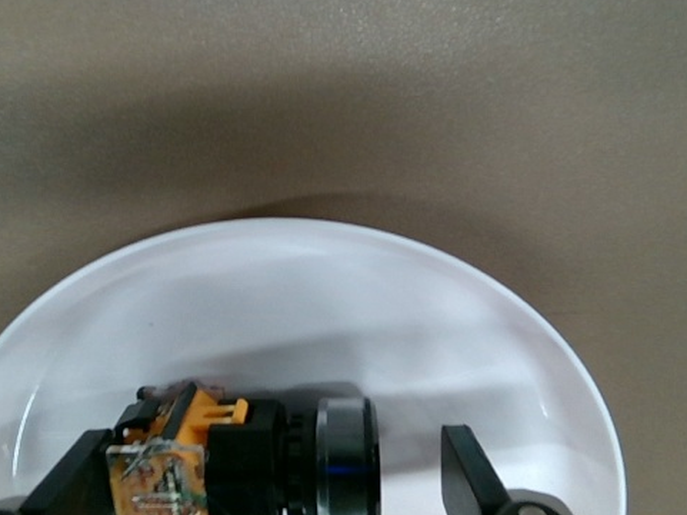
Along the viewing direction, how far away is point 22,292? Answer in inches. 5.8 in
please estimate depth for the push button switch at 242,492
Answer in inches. 5.3 in
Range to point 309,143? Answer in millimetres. 140 mm
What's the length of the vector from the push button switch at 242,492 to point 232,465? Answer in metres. 0.007 m
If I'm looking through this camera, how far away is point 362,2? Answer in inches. 5.1 in
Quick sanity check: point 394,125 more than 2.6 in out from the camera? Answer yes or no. yes
